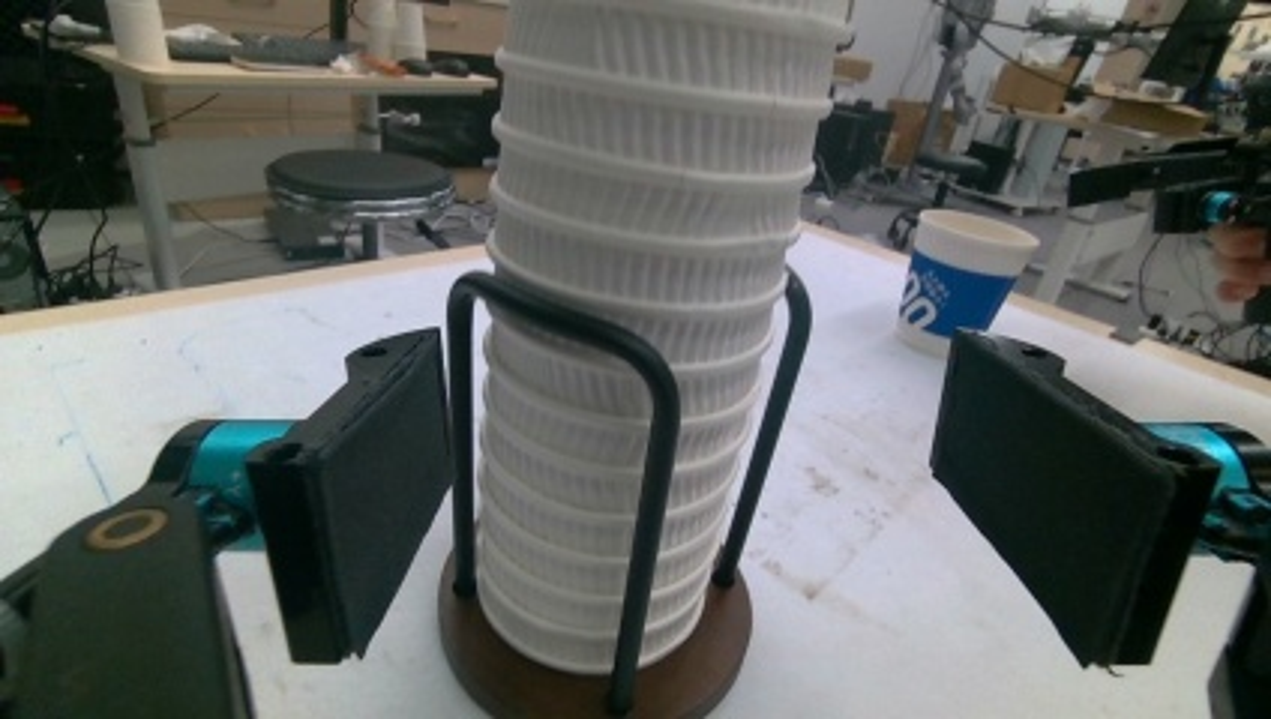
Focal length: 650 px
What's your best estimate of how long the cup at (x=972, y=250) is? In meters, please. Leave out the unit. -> 0.108
